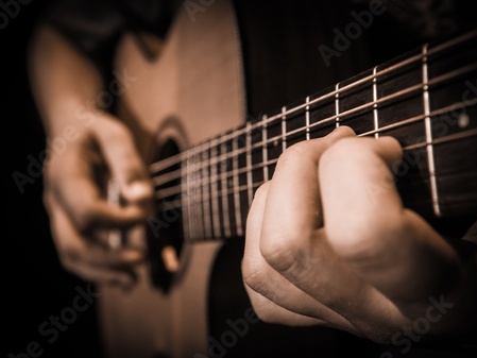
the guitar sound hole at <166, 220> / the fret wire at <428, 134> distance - 18 centimetres
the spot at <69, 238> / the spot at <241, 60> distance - 17 centimetres
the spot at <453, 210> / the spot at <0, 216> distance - 36 centimetres
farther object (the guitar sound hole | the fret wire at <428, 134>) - The guitar sound hole
